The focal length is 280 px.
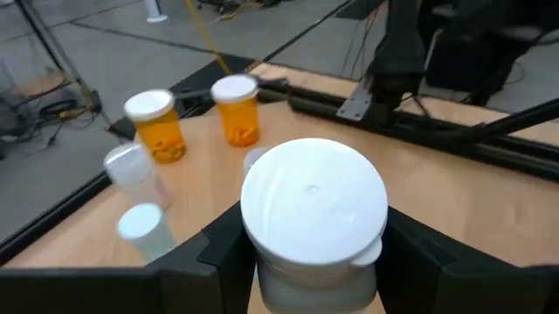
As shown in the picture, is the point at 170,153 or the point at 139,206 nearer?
the point at 139,206

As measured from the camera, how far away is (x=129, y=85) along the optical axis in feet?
8.711

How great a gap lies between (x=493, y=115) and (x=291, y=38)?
10.052 feet

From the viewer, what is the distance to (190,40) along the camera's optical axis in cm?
346.2

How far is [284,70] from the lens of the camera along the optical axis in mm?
783

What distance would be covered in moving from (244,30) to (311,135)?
3509mm

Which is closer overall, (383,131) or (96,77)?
(383,131)

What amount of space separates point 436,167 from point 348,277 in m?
0.476

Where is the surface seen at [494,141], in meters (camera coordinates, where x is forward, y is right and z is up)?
(0.485, 0.369, 0.031)

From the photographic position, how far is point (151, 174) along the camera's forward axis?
22.6 cm

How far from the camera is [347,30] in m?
3.399

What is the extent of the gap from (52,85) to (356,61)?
2764 millimetres

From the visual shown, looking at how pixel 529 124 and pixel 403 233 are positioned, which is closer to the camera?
pixel 403 233

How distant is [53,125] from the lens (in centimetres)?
223.5

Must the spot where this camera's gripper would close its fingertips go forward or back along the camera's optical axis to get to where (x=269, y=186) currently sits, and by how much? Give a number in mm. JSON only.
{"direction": "back", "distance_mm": 28}

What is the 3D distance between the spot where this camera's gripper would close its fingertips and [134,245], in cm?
12.7

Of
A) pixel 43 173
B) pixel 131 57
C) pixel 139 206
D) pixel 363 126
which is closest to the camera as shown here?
pixel 139 206

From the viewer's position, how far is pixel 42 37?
2.625 metres

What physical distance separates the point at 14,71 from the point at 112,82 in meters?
0.864

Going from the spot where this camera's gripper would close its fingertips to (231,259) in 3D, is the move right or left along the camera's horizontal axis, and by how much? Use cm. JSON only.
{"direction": "left", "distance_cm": 2.2}

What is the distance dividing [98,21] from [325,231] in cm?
550.3

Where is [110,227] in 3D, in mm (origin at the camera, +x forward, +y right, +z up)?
(426, -260, -103)

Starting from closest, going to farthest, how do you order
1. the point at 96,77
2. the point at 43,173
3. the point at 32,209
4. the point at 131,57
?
the point at 32,209 → the point at 43,173 → the point at 96,77 → the point at 131,57

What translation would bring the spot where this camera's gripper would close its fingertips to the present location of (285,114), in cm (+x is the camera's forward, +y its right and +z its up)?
(24.9, -0.6, 7.6)

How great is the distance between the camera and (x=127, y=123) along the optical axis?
2189mm

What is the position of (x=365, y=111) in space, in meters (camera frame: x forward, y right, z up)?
(0.570, 0.169, 0.098)

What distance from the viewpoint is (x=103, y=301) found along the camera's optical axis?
36mm
